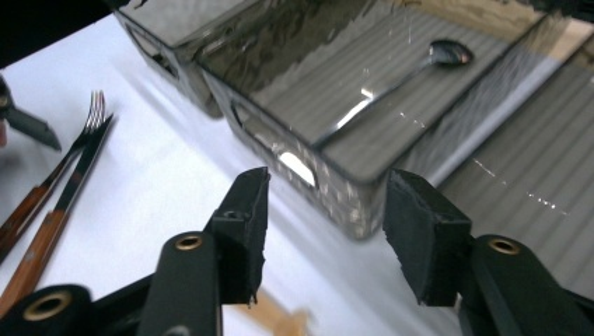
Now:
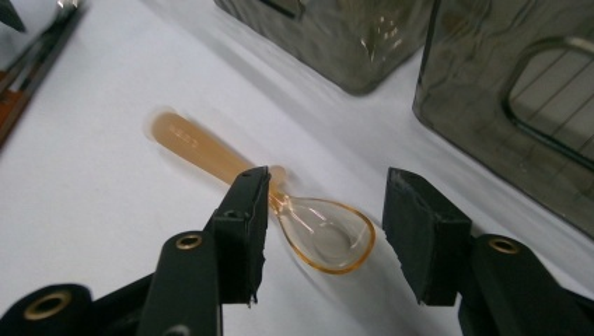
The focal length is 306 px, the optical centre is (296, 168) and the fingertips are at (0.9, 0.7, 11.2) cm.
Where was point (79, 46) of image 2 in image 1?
[110, 161]
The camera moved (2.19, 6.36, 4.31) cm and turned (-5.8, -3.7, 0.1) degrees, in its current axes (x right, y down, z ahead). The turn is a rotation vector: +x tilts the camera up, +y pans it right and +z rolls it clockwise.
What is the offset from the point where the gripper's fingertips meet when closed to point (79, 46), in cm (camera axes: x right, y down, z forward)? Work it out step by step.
Same point in image 1: (110, 161)
Lens distortion: small
With the camera's turn undone = (110, 161) rotated by (5.8, 3.7, -0.1) degrees = (135, 131)
Shift in y = 131 - 46 = 85 px
Pixels from centre = 131 - 168 = -37 px
Depth = (focal length × move down - pixels from centre × move ahead) / shift = (306 × 6.36 - (-37) × 4.31) / 85 = (1946.16 - (-159.47)) / 85 = 2105.63 / 85 = 24.8 cm
Right of the camera ≈ -17.9 cm
Down from the camera ≈ -10.0 cm
From the fingertips = (right, down, depth) - fingertips = (-17.9, -10.0, 24.8) - (0.9, 0.7, 11.2) = (-18.8, -10.7, 13.6) cm
Would the fingertips close on that exact spot? no
